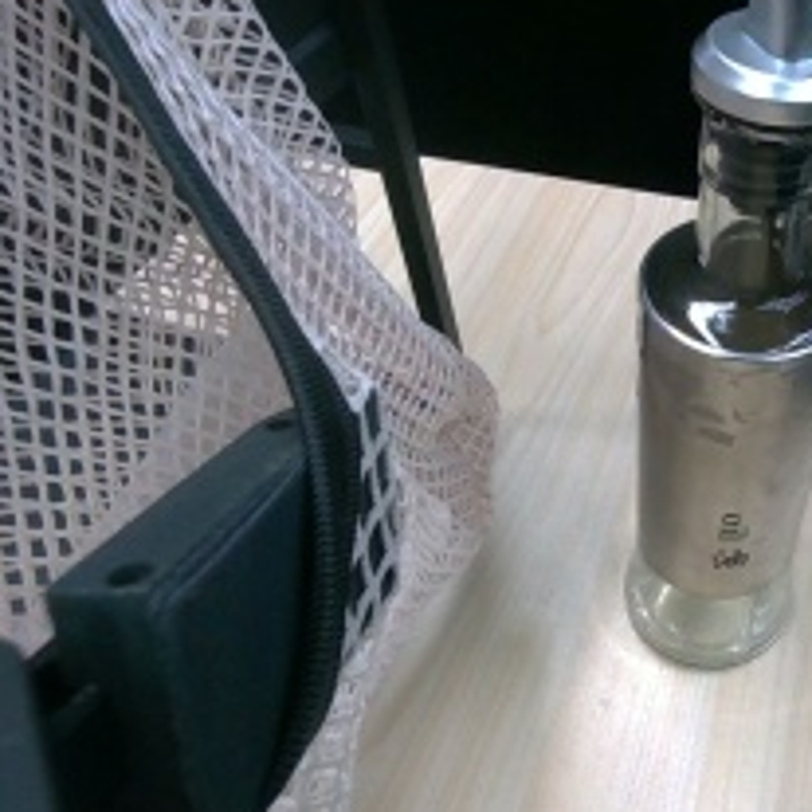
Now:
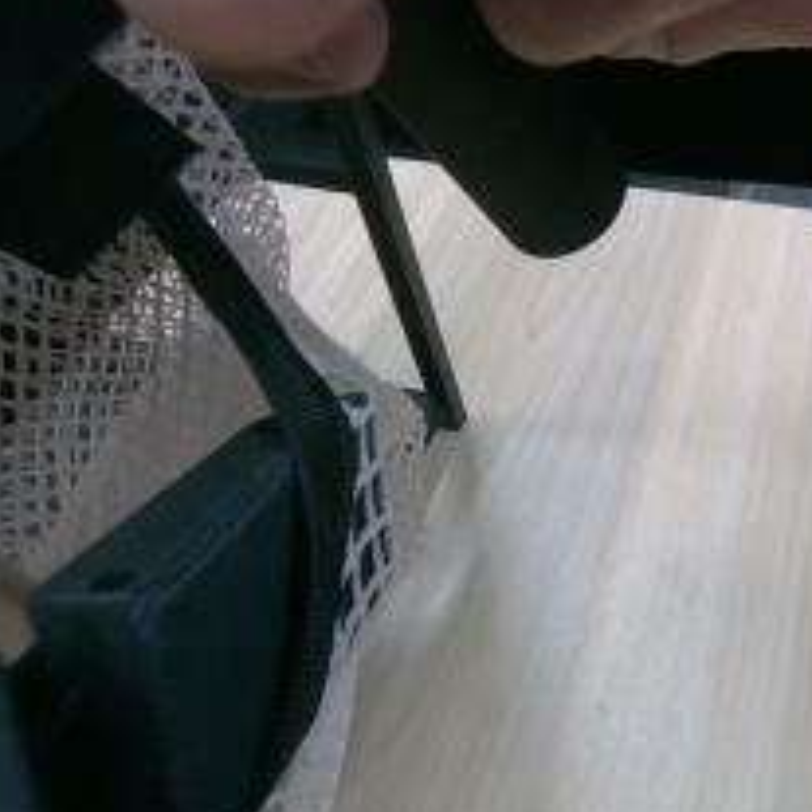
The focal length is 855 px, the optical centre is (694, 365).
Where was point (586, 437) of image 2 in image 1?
[595, 433]
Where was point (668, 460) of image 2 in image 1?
hidden
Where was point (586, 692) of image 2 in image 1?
[589, 685]
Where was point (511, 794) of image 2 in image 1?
[510, 785]
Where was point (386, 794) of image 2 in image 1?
[382, 781]
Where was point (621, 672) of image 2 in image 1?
[625, 667]
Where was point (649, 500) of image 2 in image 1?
hidden
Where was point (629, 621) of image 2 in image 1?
[634, 617]
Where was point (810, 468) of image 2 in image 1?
out of view
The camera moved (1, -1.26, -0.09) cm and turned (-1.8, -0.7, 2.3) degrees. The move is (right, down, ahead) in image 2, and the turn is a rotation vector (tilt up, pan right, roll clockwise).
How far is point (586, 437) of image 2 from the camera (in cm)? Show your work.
Match in image 1: (595, 433)
Lens distortion: small
With the camera's turn undone = (595, 433) rotated by (1.8, 0.7, -2.3) degrees = (608, 410)
Parallax in y = 410 - 437 = -27 px
Pixels from centre = 410 - 365 = 45 px
Depth = (focal length · move down - pixels from centre · move ahead) / parallax = (855 · (-1.26) - 45 · (-0.09)) / (-27) = (-1077.3 - (-4.05)) / (-27) = -1073.25 / (-27) = 39.8 cm
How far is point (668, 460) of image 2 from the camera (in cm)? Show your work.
Match in image 1: hidden, so can't triangulate
Depth by eye ≈ 38.8 cm
